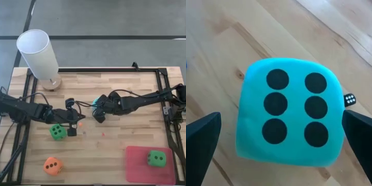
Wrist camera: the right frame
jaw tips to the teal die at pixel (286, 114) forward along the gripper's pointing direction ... 0.9 cm
